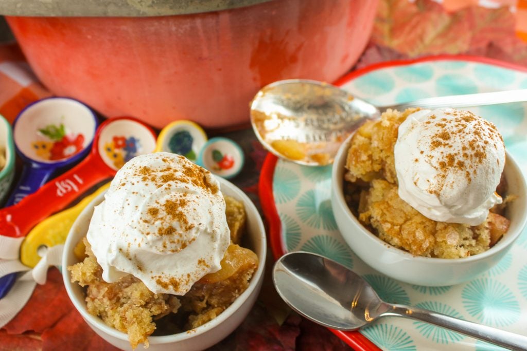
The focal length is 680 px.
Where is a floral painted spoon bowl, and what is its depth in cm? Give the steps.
Location: (50, 140)
Edge pixels: (5, 204), (77, 102)
Size in pixels = √((77 − 5)² + (204 − 102)²) = 125 px
Real size ≈ 7.6 cm
Depth = focal length × real size ÷ size in pixels = 680 × 7.6 ÷ 125 = 41.3 cm
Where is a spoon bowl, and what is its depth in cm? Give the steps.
Location: (306, 119)
Edge pixels: (250, 121), (379, 115)
Size in pixels = √((379 − 250)² + (121 − 115)²) = 129 px
Real size ≈ 7.4 cm
Depth = focal length × real size ÷ size in pixels = 680 × 7.4 ÷ 129 = 39.0 cm
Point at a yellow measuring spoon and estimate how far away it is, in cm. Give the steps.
Location: (52, 231)
Edge pixels: (20, 260), (108, 182)
Size in pixels = √((108 − 20)² + (260 − 182)²) = 118 px
Real size ≈ 6.1 cm
Depth = focal length × real size ÷ size in pixels = 680 × 6.1 ÷ 118 = 35.2 cm
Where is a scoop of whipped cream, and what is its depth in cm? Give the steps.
Location: (160, 224)
Edge pixels: (105, 280), (210, 173)
Size in pixels = √((210 − 105)² + (280 − 173)²) = 150 px
Real size ≈ 6.3 cm
Depth = focal length × real size ÷ size in pixels = 680 × 6.3 ÷ 150 = 28.6 cm
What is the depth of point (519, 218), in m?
0.310
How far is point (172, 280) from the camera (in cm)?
28.8
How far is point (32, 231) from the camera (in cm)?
35.5
